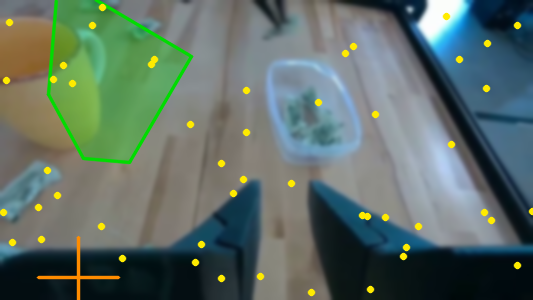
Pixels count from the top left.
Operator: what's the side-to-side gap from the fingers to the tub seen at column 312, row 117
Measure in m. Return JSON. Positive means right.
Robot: {"right_m": 0.051}
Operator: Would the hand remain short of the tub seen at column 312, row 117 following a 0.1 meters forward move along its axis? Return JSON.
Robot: {"answer": true}
